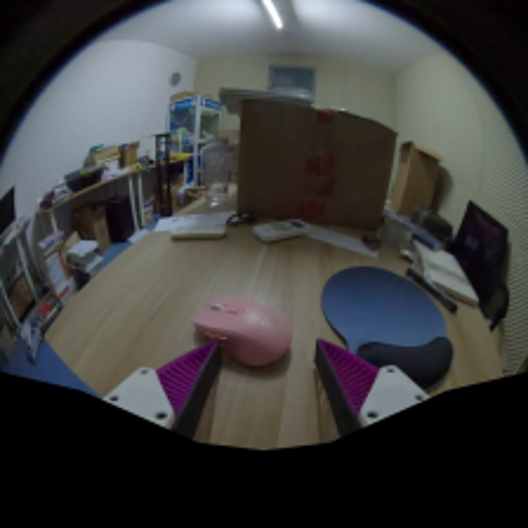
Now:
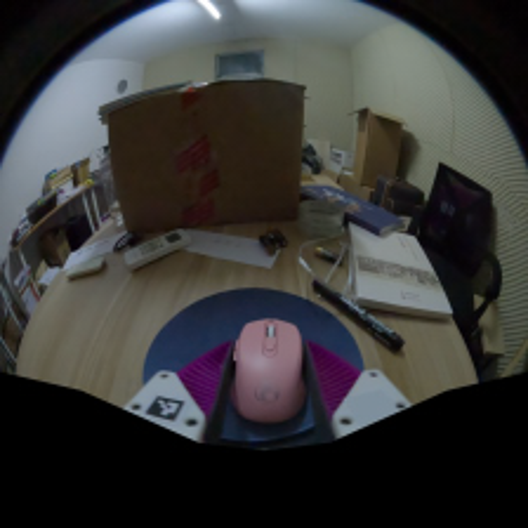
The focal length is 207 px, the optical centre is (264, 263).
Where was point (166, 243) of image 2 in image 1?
[293, 227]
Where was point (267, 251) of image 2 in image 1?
[370, 247]
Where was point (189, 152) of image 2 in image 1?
[317, 160]
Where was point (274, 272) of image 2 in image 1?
[380, 261]
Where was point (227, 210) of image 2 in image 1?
[333, 213]
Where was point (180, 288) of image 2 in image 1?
[322, 261]
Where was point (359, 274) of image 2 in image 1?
[429, 269]
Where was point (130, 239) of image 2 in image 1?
[246, 218]
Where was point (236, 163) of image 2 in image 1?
[349, 179]
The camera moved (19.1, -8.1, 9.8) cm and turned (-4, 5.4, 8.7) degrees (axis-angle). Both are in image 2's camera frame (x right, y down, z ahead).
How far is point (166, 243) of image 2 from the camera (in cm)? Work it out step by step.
Same point in image 1: (293, 227)
Lens distortion: too large to triangulate
Estimated depth ≈ 35.2 cm
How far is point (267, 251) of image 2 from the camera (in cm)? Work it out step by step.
Same point in image 1: (370, 247)
Lens distortion: too large to triangulate
Estimated depth ≈ 35.4 cm
